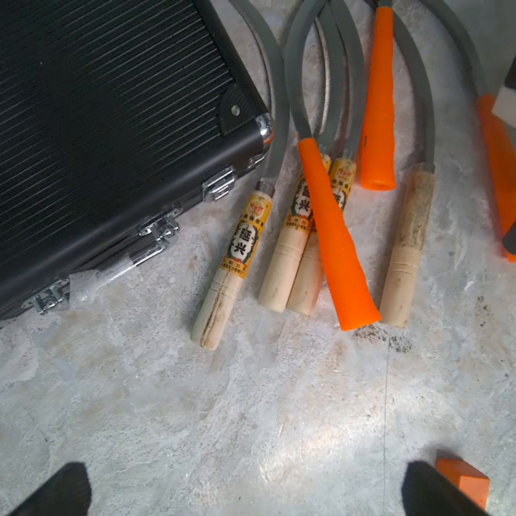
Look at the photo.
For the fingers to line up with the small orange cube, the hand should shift 18.9 centimeters right.
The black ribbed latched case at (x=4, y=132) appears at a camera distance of 20.1 centimeters.
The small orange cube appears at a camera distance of 28.2 centimeters.
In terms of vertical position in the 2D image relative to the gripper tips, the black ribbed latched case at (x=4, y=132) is further up.
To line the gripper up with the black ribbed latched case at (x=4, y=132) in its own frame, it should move 15.1 centimeters left and 8.1 centimeters up.
